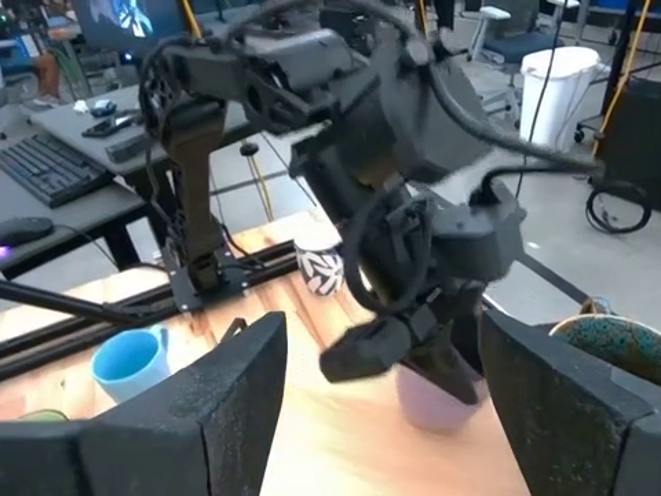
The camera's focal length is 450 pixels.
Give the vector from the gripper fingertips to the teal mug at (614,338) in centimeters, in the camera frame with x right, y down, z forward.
(20.6, 5.2, 24.8)
